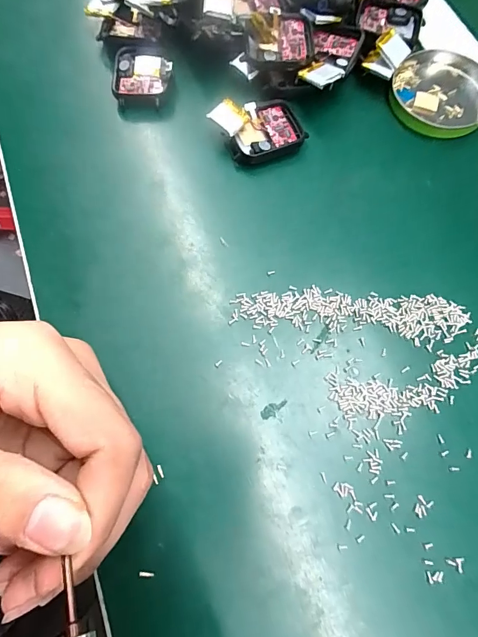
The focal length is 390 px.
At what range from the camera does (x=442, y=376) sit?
0.658ft

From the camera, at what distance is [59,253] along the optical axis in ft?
0.719

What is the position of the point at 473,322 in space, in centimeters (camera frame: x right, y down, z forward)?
(12.7, 0.2, 21.0)

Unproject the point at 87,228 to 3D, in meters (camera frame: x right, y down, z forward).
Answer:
(-0.089, -0.053, 0.227)

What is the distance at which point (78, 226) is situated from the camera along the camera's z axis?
0.744 ft

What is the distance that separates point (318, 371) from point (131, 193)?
154 millimetres

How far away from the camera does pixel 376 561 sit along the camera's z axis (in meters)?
0.175

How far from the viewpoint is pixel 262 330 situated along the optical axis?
0.208 metres

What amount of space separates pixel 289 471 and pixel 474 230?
0.591 feet

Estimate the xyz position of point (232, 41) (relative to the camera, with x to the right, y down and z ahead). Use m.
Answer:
(-0.004, -0.177, 0.246)

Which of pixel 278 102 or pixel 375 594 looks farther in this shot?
pixel 278 102

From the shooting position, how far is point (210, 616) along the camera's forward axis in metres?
0.168

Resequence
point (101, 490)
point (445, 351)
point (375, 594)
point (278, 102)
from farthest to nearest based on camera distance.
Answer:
point (278, 102), point (445, 351), point (375, 594), point (101, 490)

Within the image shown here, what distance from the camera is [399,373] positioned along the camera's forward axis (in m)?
0.200

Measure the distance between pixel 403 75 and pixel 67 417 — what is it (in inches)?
11.72

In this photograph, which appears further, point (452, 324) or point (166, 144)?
point (166, 144)

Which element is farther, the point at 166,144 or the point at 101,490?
the point at 166,144

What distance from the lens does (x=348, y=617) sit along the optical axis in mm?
168

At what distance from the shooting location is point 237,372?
0.201 m

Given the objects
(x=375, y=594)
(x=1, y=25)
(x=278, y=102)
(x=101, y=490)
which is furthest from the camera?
(x=1, y=25)

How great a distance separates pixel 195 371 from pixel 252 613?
11.0cm

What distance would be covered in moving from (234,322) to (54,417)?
0.371 ft

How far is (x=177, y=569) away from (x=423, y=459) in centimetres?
12.6
